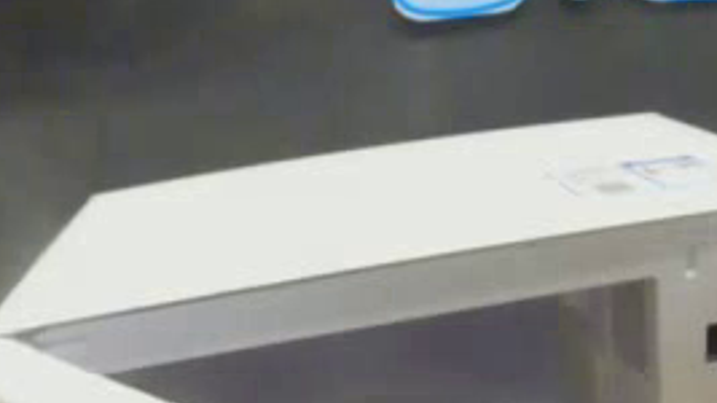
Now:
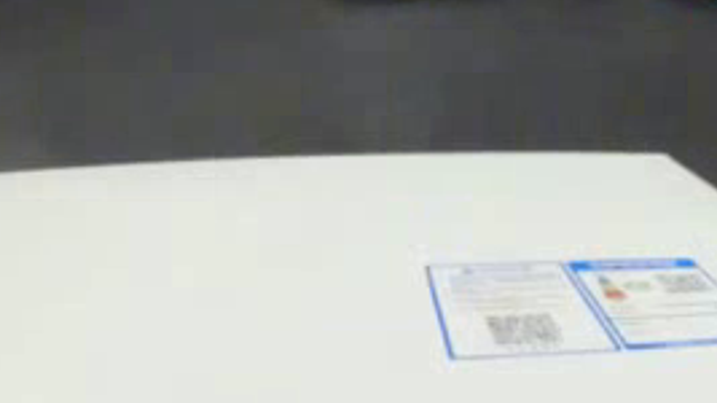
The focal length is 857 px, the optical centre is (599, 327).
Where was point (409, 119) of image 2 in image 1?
[470, 112]
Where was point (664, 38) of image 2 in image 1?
[638, 37]
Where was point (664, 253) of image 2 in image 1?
[672, 154]
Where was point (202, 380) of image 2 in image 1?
[473, 223]
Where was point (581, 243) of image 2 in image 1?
[617, 156]
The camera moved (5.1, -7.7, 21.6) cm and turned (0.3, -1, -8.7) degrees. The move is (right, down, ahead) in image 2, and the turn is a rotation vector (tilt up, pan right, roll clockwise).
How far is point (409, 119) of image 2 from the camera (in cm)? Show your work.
Same point in image 1: (470, 112)
Lens distortion: too large to triangulate
Estimated depth ≈ 50.6 cm
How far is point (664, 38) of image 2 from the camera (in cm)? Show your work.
Same point in image 1: (638, 37)
Lens distortion: too large to triangulate
Estimated depth ≈ 53.2 cm
